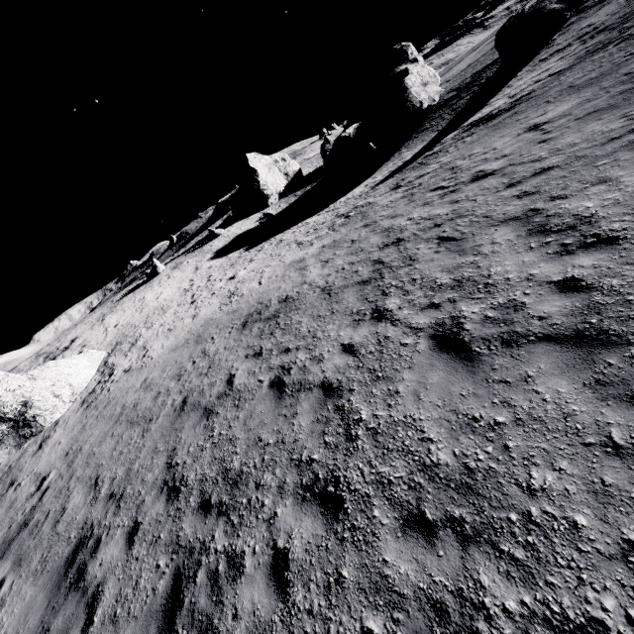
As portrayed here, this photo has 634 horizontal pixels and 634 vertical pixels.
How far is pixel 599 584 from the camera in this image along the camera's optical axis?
2.52 m

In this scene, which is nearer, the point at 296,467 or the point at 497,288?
the point at 296,467

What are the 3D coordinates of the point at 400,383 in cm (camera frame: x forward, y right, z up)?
(539, 142, -114)

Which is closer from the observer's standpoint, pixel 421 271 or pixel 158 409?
pixel 421 271

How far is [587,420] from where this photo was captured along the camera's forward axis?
3.40 metres

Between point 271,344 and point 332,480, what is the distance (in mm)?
5535

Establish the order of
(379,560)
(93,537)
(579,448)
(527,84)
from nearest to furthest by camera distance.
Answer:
(579,448) < (379,560) < (93,537) < (527,84)

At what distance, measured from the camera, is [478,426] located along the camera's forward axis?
405cm

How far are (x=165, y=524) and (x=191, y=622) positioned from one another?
2171mm

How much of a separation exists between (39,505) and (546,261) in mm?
15033

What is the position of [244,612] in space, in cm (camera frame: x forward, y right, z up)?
(401, -92, -374)

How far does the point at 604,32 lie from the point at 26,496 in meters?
32.1

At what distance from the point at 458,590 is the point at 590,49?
23.0 metres

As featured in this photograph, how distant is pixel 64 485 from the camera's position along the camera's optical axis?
9.97 meters

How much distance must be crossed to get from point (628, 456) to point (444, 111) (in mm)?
37812

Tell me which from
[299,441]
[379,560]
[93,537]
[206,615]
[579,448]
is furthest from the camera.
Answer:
[93,537]

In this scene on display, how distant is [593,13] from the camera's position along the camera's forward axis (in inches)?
820

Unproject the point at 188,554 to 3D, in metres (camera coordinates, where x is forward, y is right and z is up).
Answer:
(5.26, -2.13, -3.94)

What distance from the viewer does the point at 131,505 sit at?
7.27m

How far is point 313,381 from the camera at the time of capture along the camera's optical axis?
22.8 feet

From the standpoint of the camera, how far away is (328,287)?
10867 mm

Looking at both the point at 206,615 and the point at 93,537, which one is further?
the point at 93,537

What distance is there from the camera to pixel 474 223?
326 inches
